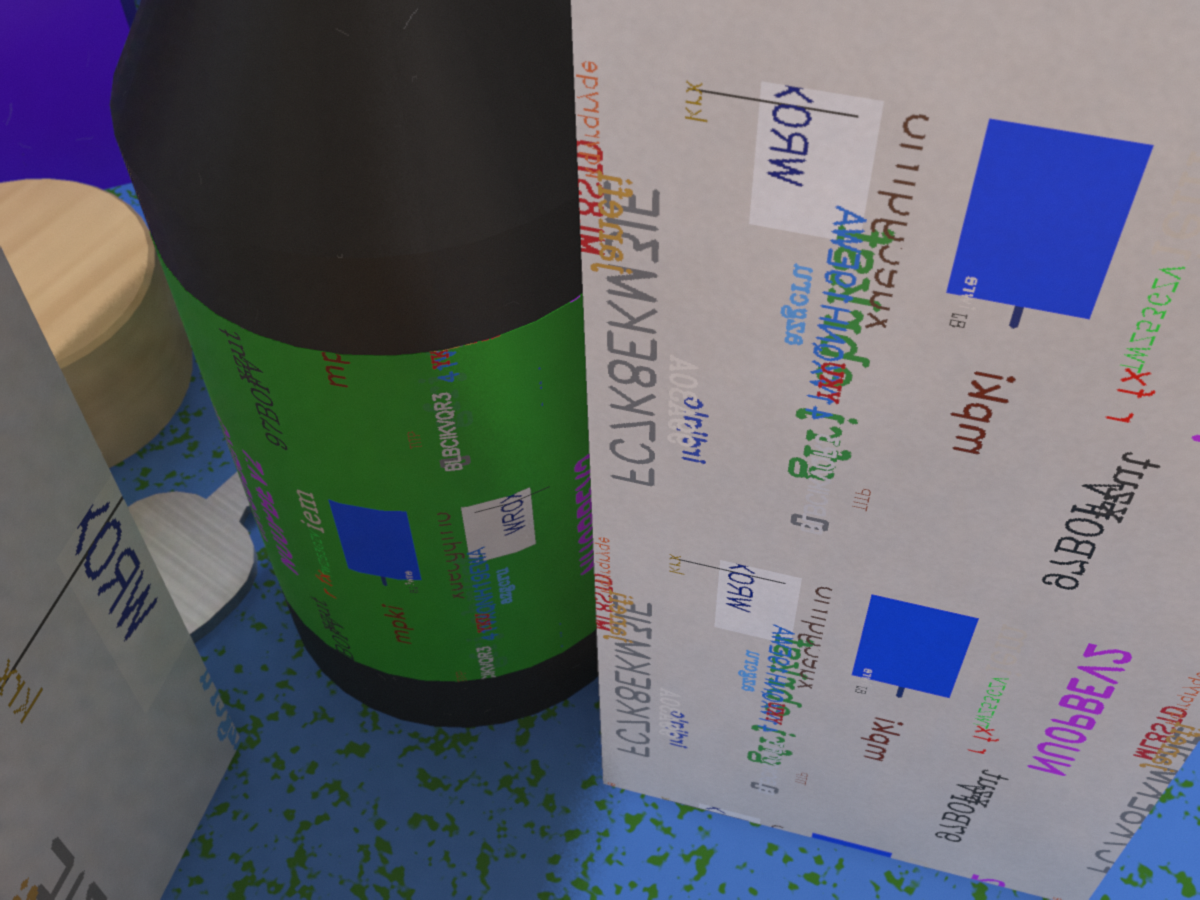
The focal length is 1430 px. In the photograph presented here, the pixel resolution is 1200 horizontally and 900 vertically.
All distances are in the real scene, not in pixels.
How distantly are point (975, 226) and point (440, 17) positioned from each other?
54 mm

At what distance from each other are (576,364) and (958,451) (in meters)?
0.05

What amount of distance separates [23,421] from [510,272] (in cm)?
5.1

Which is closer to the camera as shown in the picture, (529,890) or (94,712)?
(94,712)

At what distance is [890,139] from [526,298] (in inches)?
2.08

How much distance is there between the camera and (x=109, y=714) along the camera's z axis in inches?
6.94

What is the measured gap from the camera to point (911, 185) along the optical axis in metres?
0.11

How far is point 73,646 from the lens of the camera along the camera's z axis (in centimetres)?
16.4

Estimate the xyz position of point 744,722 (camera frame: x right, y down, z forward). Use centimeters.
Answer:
(1.9, 3.5, 18.5)

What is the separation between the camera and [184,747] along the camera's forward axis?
199mm

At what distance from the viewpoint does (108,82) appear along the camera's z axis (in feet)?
0.91

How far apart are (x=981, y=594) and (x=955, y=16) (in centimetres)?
6.9

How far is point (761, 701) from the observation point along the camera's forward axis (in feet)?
0.59

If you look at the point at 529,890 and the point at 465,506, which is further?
the point at 529,890

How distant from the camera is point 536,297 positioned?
0.494ft

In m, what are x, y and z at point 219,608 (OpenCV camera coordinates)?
(-0.061, 0.025, 0.229)

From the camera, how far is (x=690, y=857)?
8.11 inches

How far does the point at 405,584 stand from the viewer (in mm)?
187

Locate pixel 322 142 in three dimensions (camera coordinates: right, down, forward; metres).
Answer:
(-0.026, -0.029, 0.135)

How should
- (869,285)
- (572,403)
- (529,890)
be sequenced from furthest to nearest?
(529,890)
(572,403)
(869,285)

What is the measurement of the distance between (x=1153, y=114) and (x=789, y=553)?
2.60 inches

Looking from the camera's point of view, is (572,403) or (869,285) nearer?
(869,285)

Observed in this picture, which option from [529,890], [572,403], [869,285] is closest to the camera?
[869,285]
